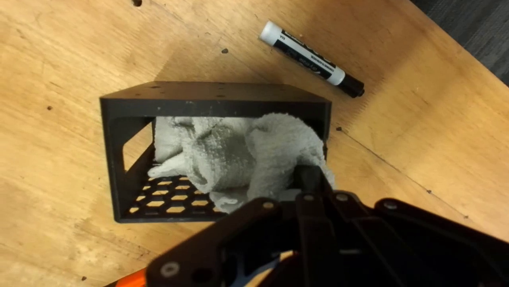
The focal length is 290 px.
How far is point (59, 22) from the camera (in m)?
0.266
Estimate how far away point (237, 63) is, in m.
0.291
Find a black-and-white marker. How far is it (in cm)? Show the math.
Location: (312, 59)
Opposite edges: (263, 29), (363, 92)
Size in pixels = √((363 - 263)² + (92 - 29)²) = 118 px
Actual size ≈ 11.8 cm
Distance = focal length · actual size / size in pixels = 290 · 11.8 / 118 = 29.0 cm
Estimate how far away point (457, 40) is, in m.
1.224
